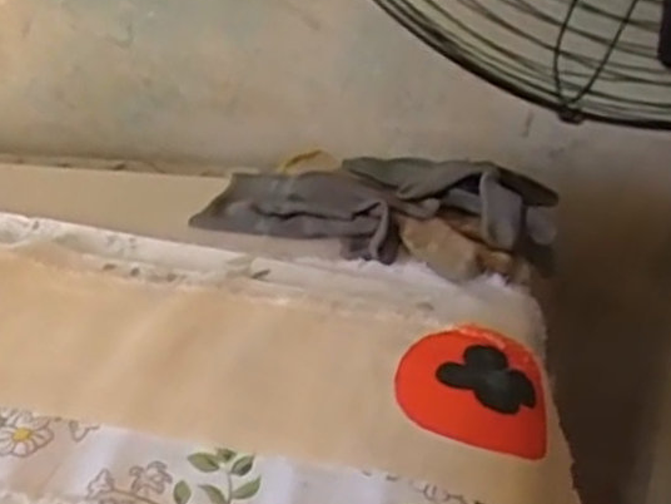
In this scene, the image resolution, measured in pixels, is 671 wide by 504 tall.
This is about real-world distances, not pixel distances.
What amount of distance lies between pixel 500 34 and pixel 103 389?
32.9 centimetres

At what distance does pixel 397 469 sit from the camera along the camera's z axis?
42.7 centimetres

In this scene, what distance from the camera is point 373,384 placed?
481 millimetres

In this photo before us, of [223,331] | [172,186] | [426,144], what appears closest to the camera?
[223,331]

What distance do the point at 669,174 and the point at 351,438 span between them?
446 mm

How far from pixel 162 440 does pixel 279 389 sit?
6.7 cm

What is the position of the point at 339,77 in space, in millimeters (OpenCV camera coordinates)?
(4, -148, 796)

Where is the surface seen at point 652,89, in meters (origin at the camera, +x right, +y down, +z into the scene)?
(0.202, -0.102, 0.588)

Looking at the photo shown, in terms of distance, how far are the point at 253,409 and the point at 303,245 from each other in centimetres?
17.6

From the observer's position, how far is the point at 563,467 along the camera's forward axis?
0.54 metres

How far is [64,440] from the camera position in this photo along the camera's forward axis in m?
0.46

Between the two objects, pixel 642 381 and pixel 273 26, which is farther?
pixel 642 381

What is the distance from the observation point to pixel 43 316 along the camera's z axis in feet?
1.79

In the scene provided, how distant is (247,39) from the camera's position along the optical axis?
815 mm

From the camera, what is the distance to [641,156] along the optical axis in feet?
2.47

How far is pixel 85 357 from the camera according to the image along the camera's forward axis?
0.52 meters

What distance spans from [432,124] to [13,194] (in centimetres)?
35.8

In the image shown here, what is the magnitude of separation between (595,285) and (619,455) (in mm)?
211

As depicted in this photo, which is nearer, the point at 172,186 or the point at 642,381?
the point at 172,186

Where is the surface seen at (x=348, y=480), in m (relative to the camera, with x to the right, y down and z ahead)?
(0.006, 0.106, 0.422)

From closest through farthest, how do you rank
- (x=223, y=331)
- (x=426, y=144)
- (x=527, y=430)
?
1. (x=527, y=430)
2. (x=223, y=331)
3. (x=426, y=144)

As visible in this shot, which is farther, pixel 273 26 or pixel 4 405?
pixel 273 26

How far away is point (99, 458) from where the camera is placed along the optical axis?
0.45 meters
